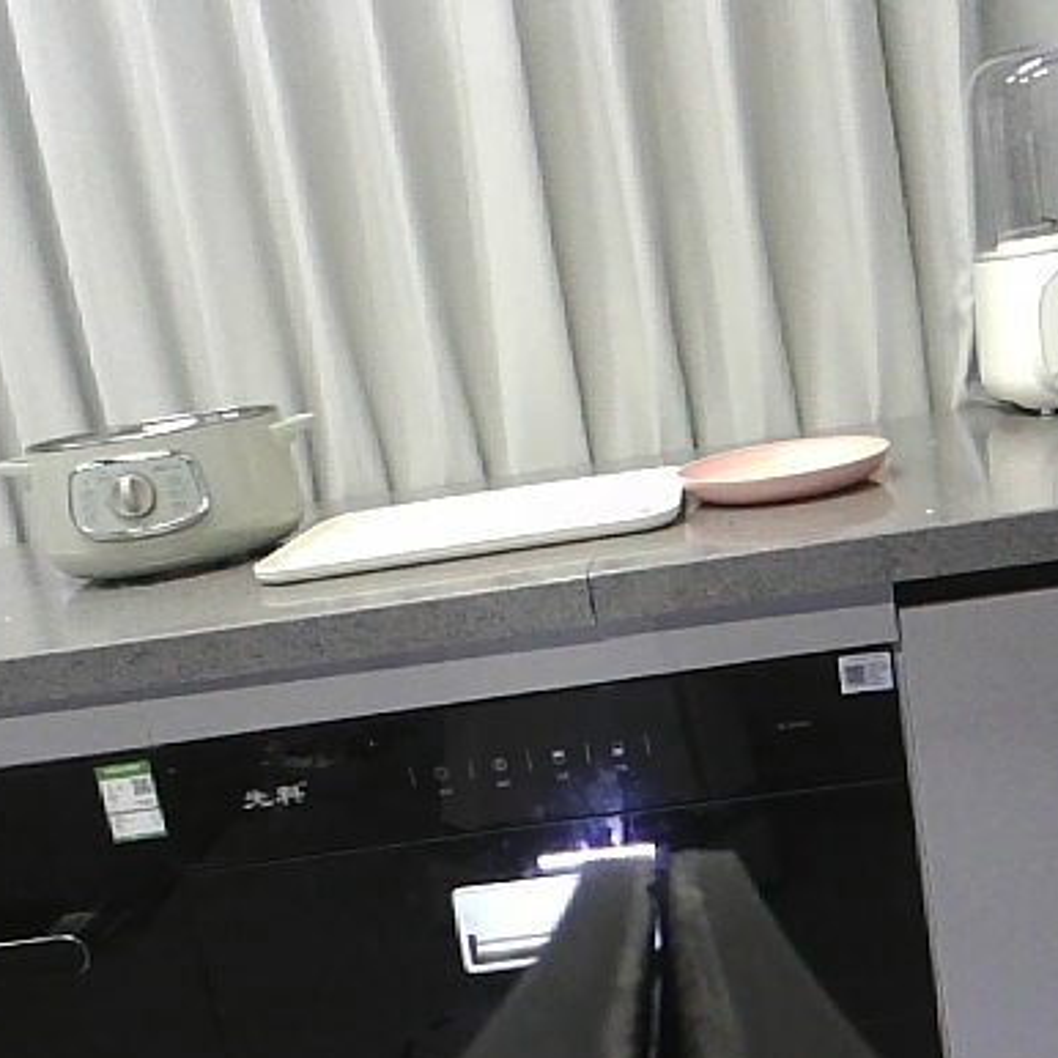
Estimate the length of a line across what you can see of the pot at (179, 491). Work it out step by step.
True size ≈ 25.1 cm
Edges: (28, 520), (297, 469)
Apparent size = sqrt((297 - 28)^2 + (520 - 469)^2) = 274 px
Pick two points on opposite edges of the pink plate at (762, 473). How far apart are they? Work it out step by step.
True size ≈ 18.0 cm
Edges: (683, 487), (885, 453)
Apparent size = sqrt((885 - 683)^2 + (487 - 453)^2) = 205 px
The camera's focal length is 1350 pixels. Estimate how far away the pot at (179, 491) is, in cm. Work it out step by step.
Distance = focal length * true size / apparent size = 1350 * 25.1 / 274 = 123.7 cm
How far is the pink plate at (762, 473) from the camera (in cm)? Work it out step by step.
Distance = focal length * true size / apparent size = 1350 * 18.0 / 205 = 118.5 cm
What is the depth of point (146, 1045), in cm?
112.0
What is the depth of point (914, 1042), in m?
1.130
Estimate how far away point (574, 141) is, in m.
1.570
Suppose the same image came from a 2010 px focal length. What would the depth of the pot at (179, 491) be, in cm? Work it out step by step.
Distance = focal length * true size / apparent size = 2010 * 25.1 / 274 = 184.1 cm
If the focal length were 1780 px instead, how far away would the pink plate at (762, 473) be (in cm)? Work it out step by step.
Distance = focal length * true size / apparent size = 1780 * 18.0 / 205 = 156.3 cm
